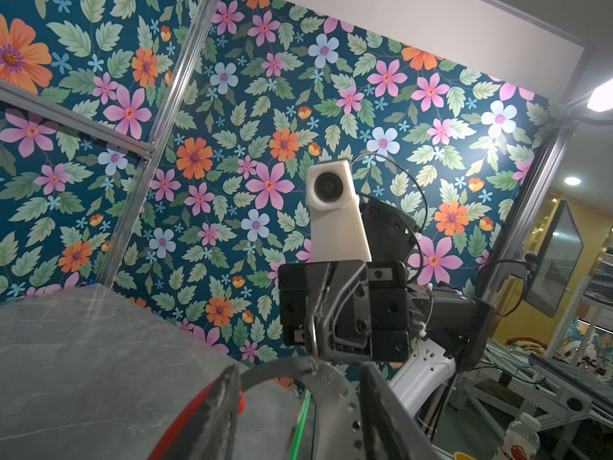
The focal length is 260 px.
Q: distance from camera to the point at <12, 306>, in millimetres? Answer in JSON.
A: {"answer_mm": 527}
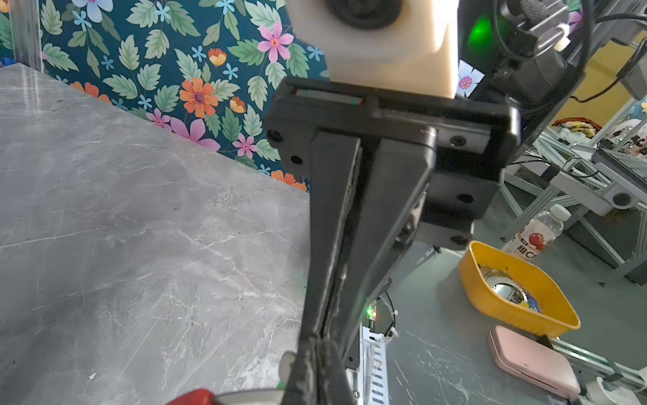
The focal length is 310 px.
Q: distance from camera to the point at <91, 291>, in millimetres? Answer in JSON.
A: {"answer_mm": 389}
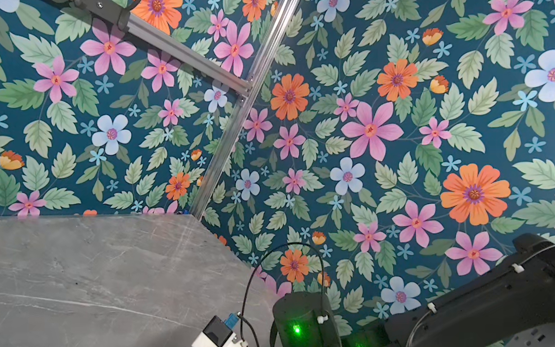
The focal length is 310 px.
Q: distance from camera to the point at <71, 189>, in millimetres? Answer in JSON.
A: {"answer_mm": 659}
